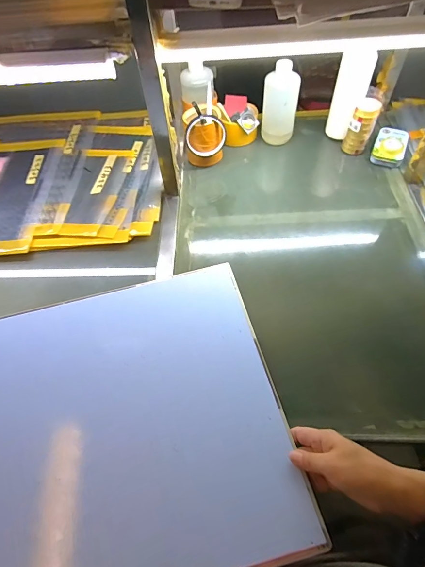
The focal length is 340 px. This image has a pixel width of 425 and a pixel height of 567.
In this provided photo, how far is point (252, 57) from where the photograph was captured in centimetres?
67.3

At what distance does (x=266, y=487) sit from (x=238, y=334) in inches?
8.16

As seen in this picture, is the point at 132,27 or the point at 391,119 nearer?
the point at 132,27

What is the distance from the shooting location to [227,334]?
1.820 ft

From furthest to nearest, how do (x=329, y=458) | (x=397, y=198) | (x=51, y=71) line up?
(x=397, y=198), (x=51, y=71), (x=329, y=458)

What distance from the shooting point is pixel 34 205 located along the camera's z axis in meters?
0.703

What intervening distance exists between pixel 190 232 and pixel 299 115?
0.407 metres

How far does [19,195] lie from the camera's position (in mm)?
722

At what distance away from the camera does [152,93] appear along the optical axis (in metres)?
0.536

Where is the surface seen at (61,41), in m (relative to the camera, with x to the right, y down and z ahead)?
(-0.219, -0.353, 0.478)

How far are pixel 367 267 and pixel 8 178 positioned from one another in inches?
30.72

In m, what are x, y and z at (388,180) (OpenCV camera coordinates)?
(0.366, -0.216, 0.716)

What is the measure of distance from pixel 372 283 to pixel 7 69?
67.3 cm

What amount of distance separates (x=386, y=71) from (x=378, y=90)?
0.040 metres

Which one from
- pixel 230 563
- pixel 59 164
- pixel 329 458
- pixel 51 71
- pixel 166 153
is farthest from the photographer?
pixel 59 164

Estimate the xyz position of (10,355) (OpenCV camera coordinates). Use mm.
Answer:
(-324, 114, 539)

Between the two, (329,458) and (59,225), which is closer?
(329,458)

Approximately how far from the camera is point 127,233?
65.5cm

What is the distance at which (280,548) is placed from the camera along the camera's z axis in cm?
42.4

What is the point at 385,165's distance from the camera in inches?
28.61

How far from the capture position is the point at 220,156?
2.551 ft

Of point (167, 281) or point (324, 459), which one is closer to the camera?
point (324, 459)

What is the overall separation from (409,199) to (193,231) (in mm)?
436
